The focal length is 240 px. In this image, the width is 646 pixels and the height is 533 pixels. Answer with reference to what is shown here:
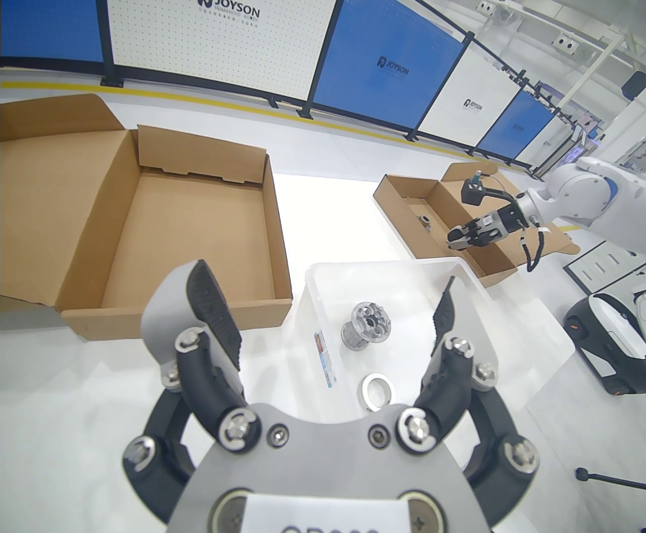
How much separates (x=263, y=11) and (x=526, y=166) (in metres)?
4.45

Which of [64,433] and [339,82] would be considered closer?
[64,433]

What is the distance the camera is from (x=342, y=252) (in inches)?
18.34

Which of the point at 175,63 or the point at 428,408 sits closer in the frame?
the point at 428,408

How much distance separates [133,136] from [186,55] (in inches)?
68.15

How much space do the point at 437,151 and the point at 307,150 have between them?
6.022 feet

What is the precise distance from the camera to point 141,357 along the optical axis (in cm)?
26.3

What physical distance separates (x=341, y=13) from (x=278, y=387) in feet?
7.40

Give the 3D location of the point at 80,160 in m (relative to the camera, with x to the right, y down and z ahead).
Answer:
(-0.327, -0.147, 0.308)

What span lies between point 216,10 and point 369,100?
1.34 metres

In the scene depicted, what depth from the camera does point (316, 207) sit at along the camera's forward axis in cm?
52.0

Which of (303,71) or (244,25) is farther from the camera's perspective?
(303,71)

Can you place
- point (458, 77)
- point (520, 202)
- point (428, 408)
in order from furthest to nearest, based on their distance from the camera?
1. point (458, 77)
2. point (520, 202)
3. point (428, 408)

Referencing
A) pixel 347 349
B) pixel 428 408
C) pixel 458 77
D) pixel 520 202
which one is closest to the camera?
pixel 428 408

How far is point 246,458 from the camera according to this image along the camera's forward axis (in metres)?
0.06

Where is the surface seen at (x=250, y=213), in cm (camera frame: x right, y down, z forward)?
(-12.6, -10.1, 44.4)

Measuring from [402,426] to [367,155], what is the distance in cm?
225.8

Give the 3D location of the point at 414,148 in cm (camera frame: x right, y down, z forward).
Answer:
(101.4, -127.2, 253.0)

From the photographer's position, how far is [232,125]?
1.65 m

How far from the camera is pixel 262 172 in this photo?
46.8cm

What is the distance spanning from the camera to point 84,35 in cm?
121.2

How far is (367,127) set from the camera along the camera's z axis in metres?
2.43

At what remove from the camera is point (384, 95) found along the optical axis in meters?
2.11
